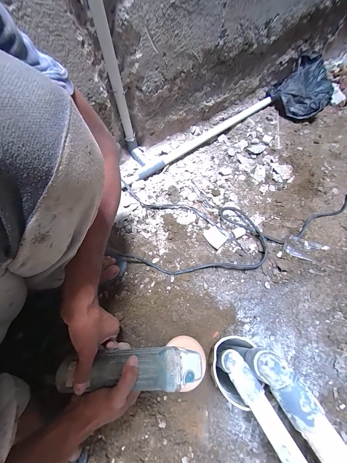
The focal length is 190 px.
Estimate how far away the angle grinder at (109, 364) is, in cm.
34.8
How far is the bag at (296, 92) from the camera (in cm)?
77.0
